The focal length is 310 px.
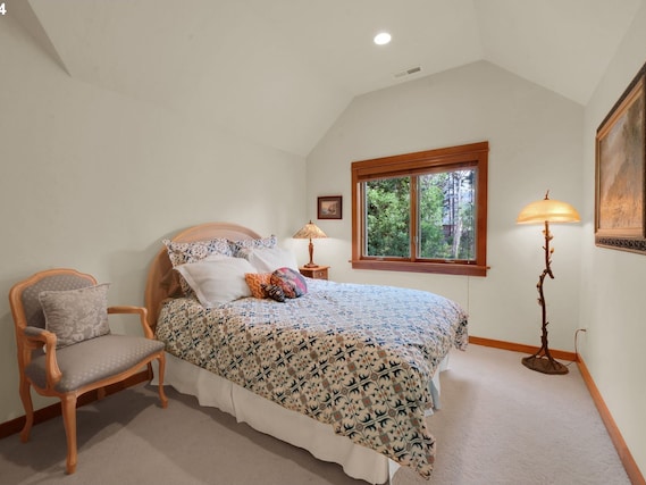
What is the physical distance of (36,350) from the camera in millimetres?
2005

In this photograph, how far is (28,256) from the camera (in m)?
2.07

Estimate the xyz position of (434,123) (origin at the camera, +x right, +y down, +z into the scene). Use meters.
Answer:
(1.30, -1.39, 3.67)

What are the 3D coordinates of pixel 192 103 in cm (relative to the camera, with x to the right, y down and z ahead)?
(-127, -135, 301)

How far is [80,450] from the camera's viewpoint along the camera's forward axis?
5.94ft

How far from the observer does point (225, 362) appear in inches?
80.2

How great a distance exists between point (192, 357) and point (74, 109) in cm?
203

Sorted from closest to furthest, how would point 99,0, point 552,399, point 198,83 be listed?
1. point 99,0
2. point 552,399
3. point 198,83

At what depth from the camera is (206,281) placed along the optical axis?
247 centimetres

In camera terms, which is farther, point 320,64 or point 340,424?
point 320,64

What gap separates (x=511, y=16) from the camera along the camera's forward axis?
235 cm

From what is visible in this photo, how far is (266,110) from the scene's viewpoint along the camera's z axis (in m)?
3.59

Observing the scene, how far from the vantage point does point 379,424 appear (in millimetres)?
1436

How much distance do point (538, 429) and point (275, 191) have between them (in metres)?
3.50

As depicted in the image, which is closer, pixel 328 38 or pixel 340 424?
pixel 340 424

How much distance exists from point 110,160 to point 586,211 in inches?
162

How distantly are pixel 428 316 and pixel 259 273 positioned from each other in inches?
60.9

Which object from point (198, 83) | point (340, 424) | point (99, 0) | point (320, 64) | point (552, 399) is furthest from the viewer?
point (320, 64)

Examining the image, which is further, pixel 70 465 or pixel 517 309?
pixel 517 309

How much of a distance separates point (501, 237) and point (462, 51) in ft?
6.45

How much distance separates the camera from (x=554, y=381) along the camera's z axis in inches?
104

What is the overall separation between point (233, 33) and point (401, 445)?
3.15m

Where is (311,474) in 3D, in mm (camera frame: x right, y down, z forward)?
(-62, 1215, 1636)
